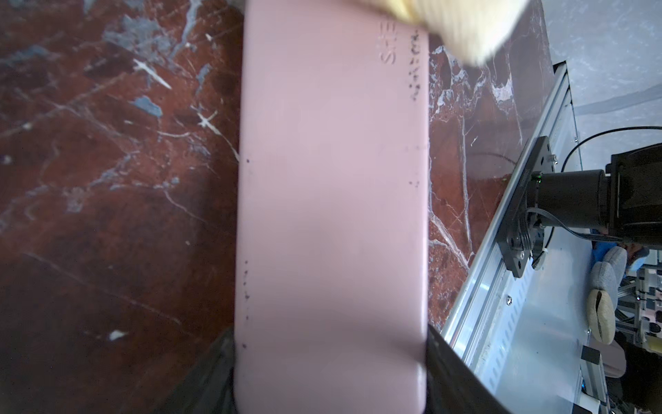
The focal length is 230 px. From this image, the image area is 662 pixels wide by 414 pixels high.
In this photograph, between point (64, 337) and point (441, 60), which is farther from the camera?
point (441, 60)

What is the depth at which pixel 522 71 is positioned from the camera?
0.312 m

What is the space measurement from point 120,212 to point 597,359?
32.82 inches

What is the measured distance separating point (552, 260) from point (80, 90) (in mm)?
548

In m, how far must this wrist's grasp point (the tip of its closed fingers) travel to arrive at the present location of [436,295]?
0.135

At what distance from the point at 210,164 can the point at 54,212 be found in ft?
0.157

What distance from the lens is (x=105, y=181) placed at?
0.080 m

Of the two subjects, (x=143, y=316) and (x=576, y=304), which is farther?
(x=576, y=304)

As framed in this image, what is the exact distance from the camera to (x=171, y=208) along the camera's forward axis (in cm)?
9.1

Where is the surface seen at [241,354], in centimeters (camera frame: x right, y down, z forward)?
(-3.0, 4.7, 7.9)

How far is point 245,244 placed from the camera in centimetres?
8.2

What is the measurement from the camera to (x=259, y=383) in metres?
0.078

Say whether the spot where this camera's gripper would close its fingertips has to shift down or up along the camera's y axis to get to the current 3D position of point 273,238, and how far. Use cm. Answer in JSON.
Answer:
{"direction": "up", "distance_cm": 4.0}

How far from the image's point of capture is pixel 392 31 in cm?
8.6

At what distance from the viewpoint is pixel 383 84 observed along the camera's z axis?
0.277ft

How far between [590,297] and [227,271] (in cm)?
78.0

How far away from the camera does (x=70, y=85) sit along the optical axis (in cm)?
7.5

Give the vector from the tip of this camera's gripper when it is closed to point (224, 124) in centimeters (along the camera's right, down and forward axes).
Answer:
(-4.6, -8.4, 0.6)

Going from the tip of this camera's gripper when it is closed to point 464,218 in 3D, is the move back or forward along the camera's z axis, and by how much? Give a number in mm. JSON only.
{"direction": "forward", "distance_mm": 126}

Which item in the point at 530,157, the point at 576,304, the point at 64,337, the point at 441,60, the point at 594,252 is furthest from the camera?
the point at 594,252

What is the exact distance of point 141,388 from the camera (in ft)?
0.280

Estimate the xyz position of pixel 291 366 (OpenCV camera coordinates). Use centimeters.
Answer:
(-1.3, 5.0, 7.8)

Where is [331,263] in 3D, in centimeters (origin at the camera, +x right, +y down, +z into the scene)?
(0.1, 1.8, 8.0)

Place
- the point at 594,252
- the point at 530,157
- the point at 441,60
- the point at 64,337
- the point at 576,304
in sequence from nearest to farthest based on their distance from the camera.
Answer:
1. the point at 64,337
2. the point at 441,60
3. the point at 530,157
4. the point at 576,304
5. the point at 594,252

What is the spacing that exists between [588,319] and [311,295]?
78.2cm

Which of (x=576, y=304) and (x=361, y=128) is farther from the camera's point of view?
(x=576, y=304)

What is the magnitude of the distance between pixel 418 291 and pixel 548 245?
0.424m
